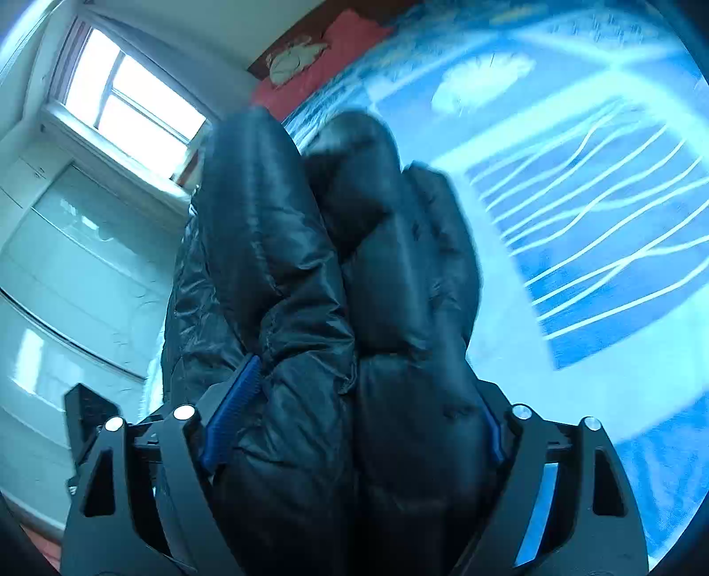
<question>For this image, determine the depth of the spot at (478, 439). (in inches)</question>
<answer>Measured from the camera, the spot at (478, 439) is 2.5 inches away.</answer>
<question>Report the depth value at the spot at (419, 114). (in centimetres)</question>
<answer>The distance from the camera to the spot at (419, 114) is 23.9 centimetres.</answer>
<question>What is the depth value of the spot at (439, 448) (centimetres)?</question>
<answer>The estimated depth of the spot at (439, 448) from the camera is 6.7 centimetres.</answer>
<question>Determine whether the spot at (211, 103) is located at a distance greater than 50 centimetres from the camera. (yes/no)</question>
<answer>yes</answer>
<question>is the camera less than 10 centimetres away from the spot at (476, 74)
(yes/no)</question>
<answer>no</answer>
